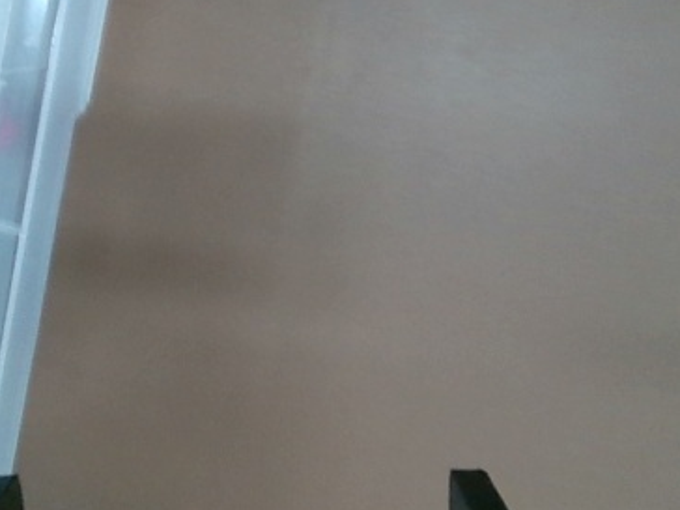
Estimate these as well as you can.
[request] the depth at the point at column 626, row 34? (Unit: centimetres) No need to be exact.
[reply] 46 centimetres
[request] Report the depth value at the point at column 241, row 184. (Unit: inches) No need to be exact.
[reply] 18 inches
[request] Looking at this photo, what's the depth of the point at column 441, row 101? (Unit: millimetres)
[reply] 463 millimetres
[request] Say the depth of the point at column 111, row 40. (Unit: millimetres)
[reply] 443 millimetres
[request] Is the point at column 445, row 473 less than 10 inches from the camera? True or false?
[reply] false
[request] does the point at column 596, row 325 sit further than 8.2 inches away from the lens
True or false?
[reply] true
